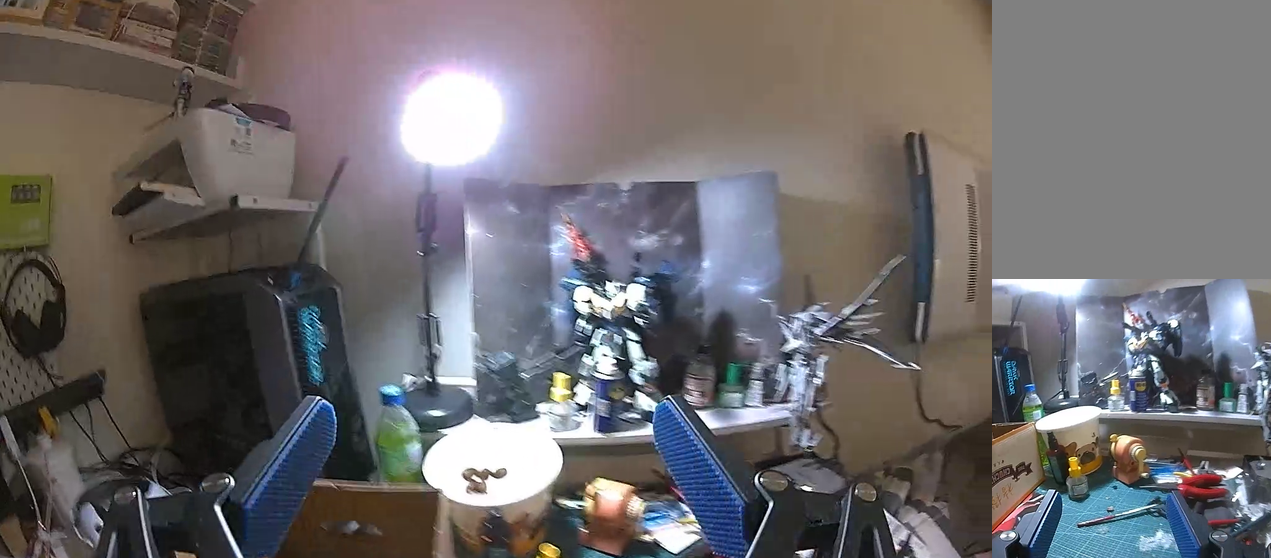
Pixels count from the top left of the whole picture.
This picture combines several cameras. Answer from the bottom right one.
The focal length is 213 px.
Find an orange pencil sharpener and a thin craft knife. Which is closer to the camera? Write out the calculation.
Orange pencil sharpener: pixel (1130, 460), depth: about 46.5 cm
Thin craft knife: pixel (1121, 515), depth: about 36.7 cm
Compare the depths: 36.7 < 46.5
Closer to the camera: thin craft knife
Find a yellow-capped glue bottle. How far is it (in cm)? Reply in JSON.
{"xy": [1077, 480], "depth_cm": 43.9}
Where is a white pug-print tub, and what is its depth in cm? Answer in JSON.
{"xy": [1073, 439], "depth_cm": 48.8}
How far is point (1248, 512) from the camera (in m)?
0.316
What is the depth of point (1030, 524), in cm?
8.5
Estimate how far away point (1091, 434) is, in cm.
51.3
